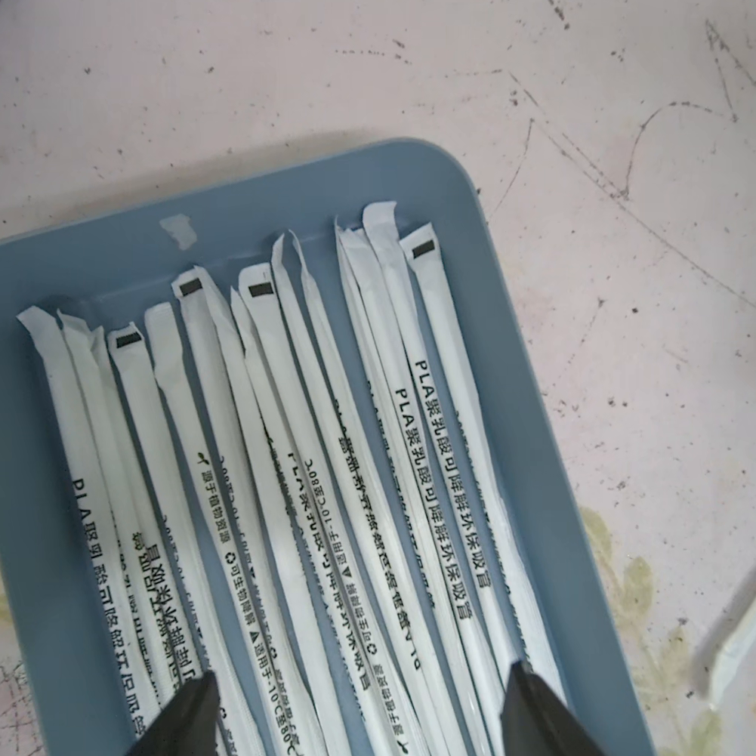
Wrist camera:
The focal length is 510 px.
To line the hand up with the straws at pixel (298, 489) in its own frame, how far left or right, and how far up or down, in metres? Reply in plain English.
The in-plane displacement from the gripper axis to the straws at pixel (298, 489) amounts to 0.026 m to the left and 0.023 m down.
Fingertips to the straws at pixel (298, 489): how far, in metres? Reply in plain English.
The distance separating the straws at pixel (298, 489) from the fingertips is 0.109 m.
